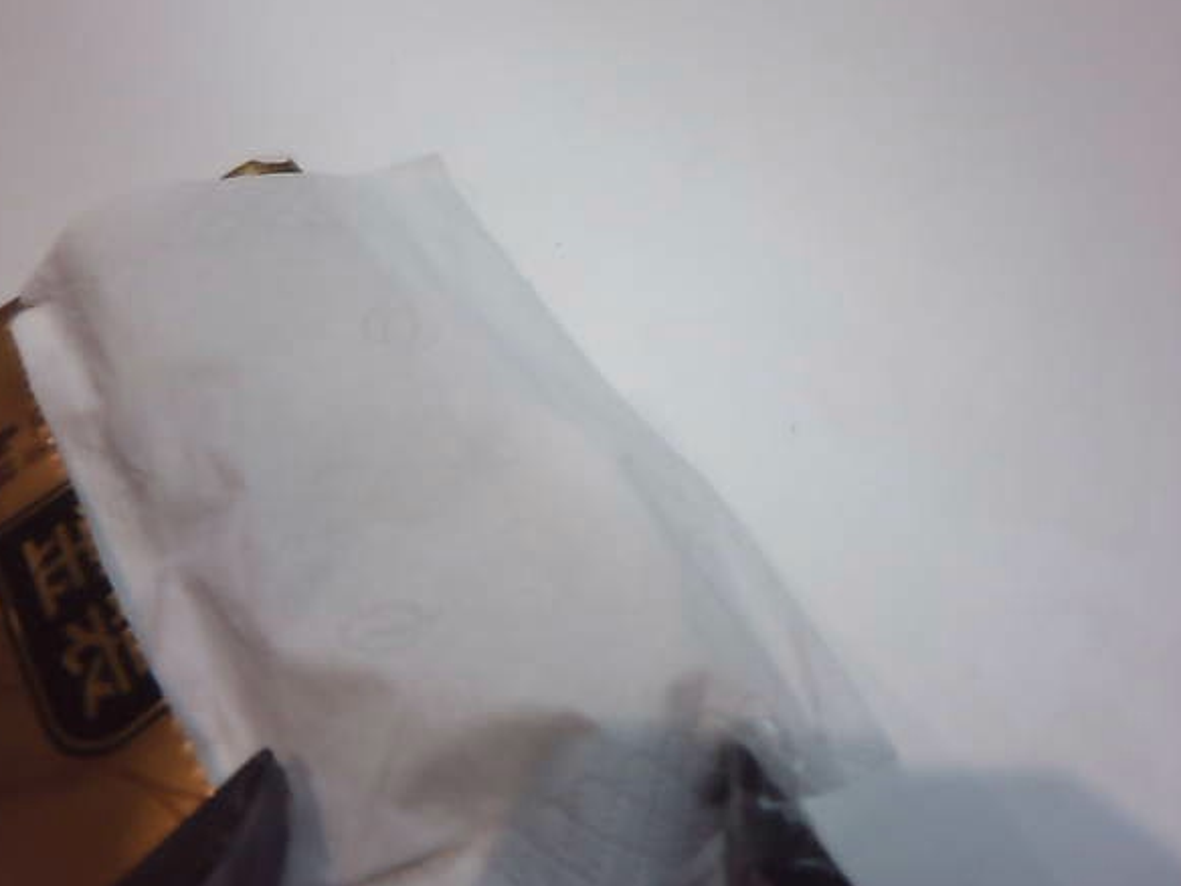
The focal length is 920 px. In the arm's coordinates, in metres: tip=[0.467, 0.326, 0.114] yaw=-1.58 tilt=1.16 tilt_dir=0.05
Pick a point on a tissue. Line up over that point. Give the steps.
Tissue: at (405, 528)
Spot straight below the gripper: (519, 770)
Offset right in the picture ≈ -0.015 m
Offset up in the picture ≈ 0.028 m
Picture right, in the arm's axes = (cos(yaw), sin(yaw)) = (cos(-1.58), sin(-1.58)) = (-0.009, -1.000)
Picture up, in the arm's axes = (-sin(yaw), cos(yaw)) = (1.000, -0.009)
Move = offset right × picture right + offset up × picture up = -0.015 × (-0.009, -1.000) + 0.028 × (1.000, -0.009) = (0.028, 0.015) m
Target = tip + move = (0.467, 0.326) + (0.028, 0.015) = (0.495, 0.341) m
Length of the move = √(0.028² + 0.015²) = 0.032 m
Lined up already (within 0.02 m)? 0.032 ≥ 0.02, so no
